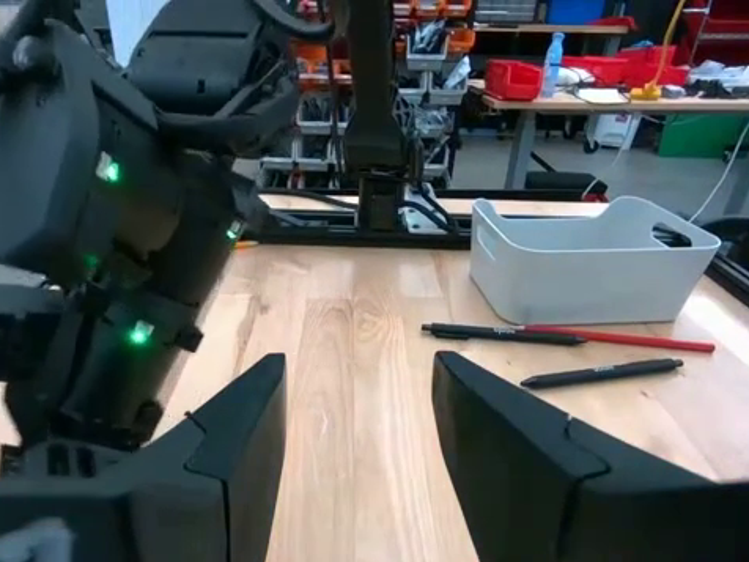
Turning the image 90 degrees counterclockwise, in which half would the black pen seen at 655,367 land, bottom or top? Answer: top
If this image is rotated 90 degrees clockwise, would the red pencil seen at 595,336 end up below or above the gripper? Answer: below
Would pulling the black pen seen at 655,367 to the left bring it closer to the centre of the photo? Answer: yes
